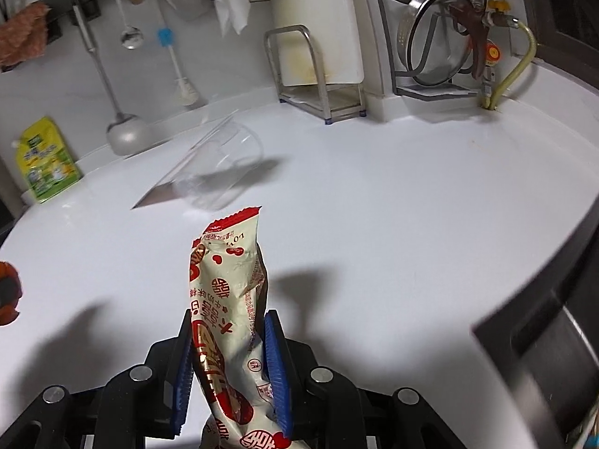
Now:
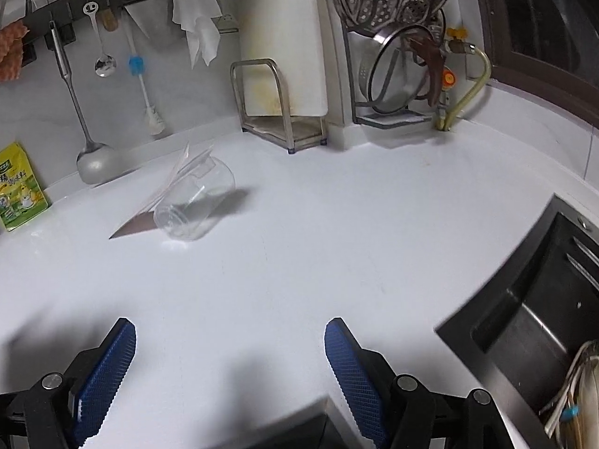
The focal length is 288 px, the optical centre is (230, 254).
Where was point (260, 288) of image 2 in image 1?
[279, 265]
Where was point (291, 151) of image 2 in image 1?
[327, 121]
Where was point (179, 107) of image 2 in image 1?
[212, 77]
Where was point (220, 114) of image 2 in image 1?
[256, 84]
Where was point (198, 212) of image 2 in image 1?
[222, 182]
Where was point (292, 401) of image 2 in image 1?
hidden
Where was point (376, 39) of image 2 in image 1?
[412, 4]
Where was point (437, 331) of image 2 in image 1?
[474, 330]
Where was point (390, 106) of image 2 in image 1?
[432, 78]
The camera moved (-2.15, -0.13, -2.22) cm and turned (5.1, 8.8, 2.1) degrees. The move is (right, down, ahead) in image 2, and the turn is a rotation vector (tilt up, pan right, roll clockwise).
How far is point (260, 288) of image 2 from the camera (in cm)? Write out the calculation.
In image 1: (279, 265)
Lens distortion: small
Without the rotation = (279, 265) rotated by (-5.1, -8.8, -2.1) degrees = (235, 290)
Shift in x = 235 - 260 = -25 px
Pixels from centre = 235 - 230 = 5 px
Depth = (focal length * move right - pixels from centre * move ahead) / shift = (288 * (-2.15) - 5 * (-2.22)) / (-25) = (-619.2 - (-11.1)) / (-25) = -608.1 / (-25) = 24.3 cm
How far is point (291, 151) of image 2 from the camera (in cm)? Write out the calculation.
In image 1: (327, 121)
Lens distortion: too large to triangulate
Depth by eye ≈ 46.4 cm
